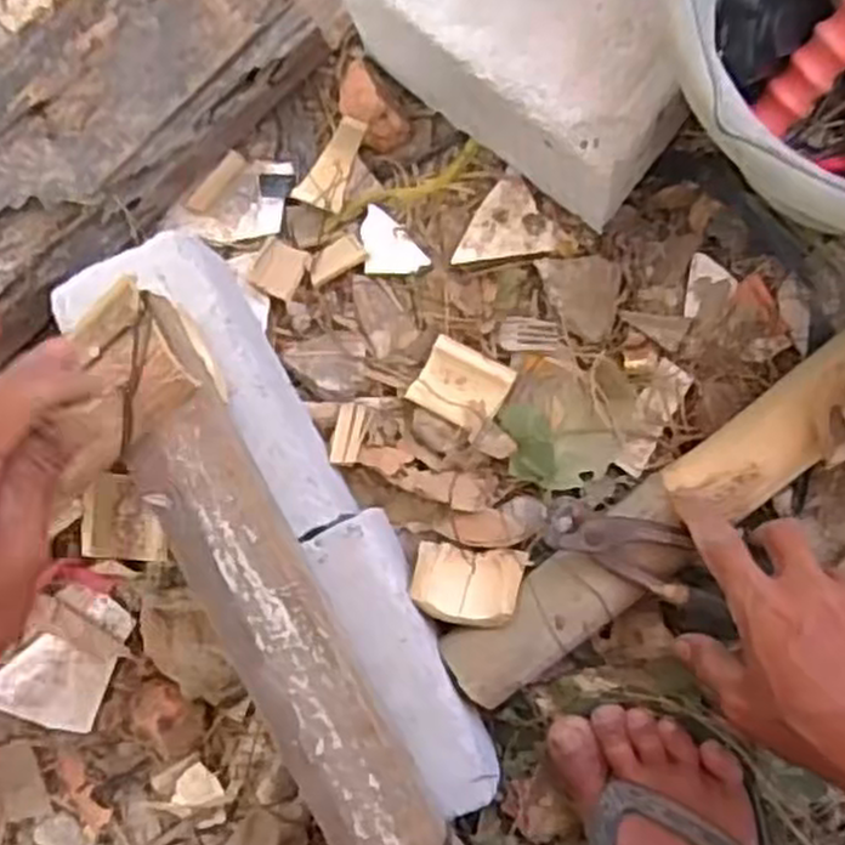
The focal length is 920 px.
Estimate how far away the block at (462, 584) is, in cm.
56.5
